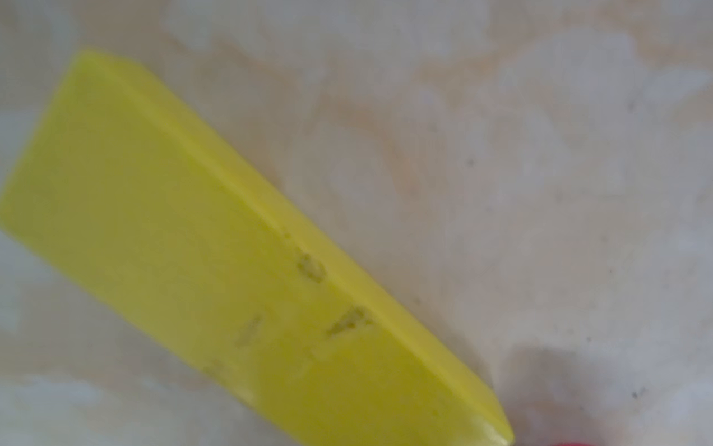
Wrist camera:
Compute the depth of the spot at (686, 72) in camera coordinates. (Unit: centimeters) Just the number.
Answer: 6.2
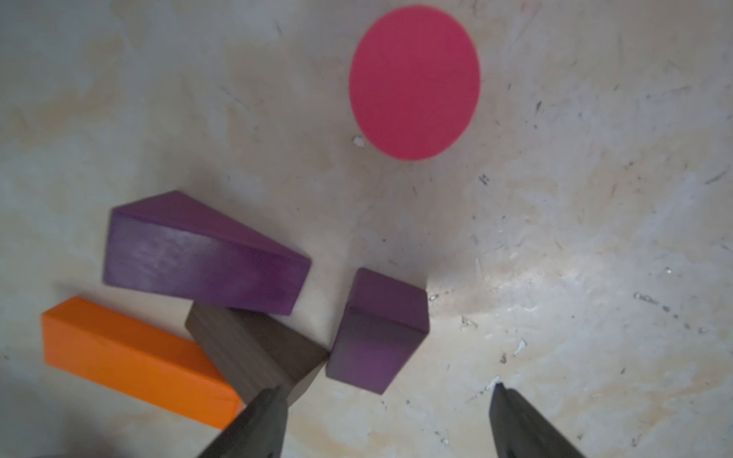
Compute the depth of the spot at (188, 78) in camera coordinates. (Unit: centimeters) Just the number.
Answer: 9.9
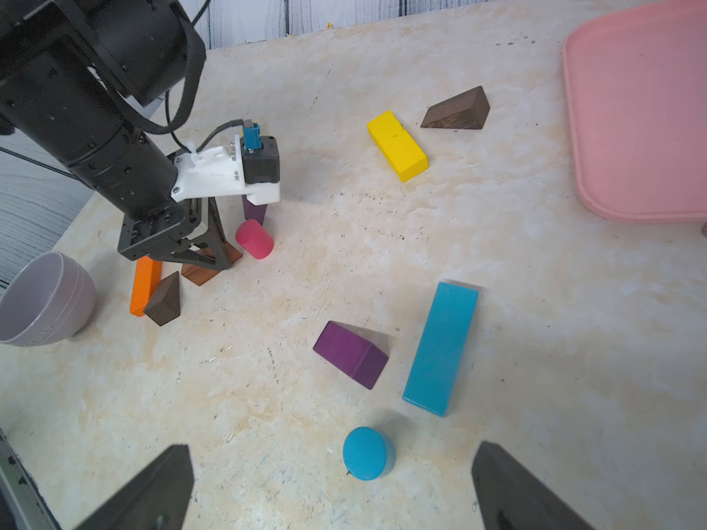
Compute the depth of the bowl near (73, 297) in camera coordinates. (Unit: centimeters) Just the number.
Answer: 33.1
